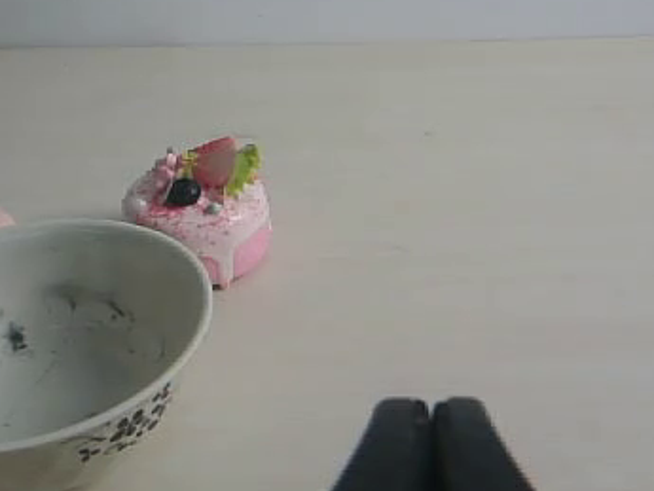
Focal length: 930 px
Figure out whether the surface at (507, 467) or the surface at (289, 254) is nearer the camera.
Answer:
the surface at (507, 467)
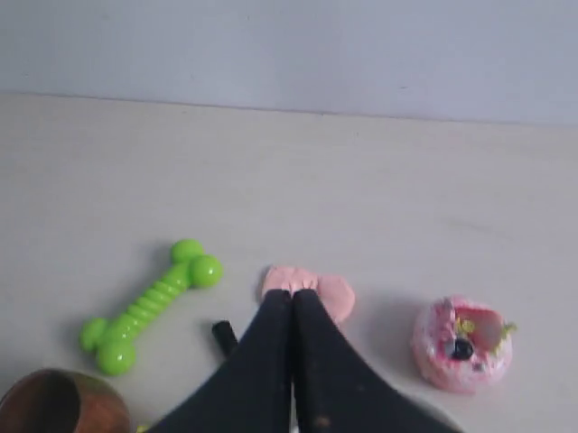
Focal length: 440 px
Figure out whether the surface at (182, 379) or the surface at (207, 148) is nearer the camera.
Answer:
the surface at (182, 379)
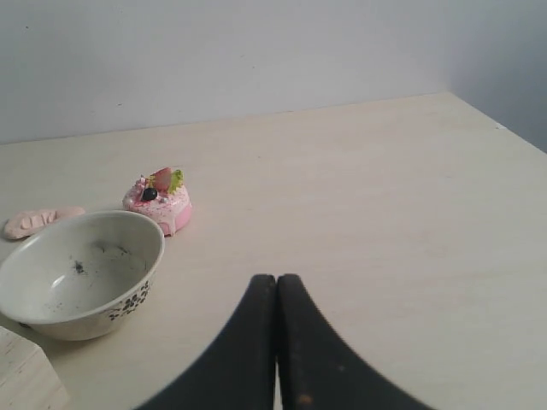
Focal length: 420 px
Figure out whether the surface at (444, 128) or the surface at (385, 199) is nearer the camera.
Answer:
the surface at (385, 199)
